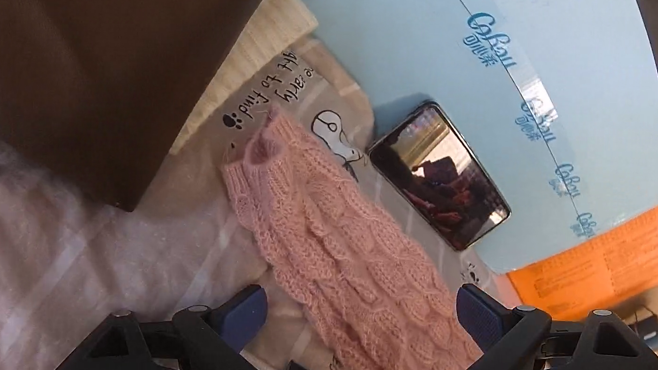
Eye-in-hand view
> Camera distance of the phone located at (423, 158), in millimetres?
302 millimetres, roughly.
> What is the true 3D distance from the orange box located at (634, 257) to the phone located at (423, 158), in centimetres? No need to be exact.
Approximately 41 centimetres.
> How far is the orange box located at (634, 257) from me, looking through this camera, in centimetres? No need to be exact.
Its depth is about 43 centimetres.
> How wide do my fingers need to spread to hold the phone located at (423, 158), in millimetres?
I'd say 74 millimetres.
